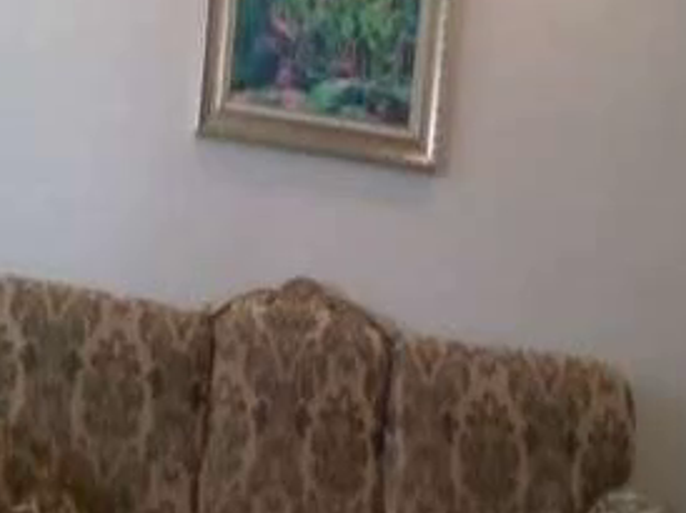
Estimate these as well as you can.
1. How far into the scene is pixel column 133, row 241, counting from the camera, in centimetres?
About 266.4 centimetres.
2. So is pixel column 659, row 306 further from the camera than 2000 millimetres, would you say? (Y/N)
Y
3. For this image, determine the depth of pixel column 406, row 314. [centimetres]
275.3 centimetres.
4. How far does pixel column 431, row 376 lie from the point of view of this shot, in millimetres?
Somewhere near 2465 millimetres.
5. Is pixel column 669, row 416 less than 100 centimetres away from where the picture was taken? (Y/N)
N
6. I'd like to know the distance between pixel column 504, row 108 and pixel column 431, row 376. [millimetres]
They're about 779 millimetres apart.
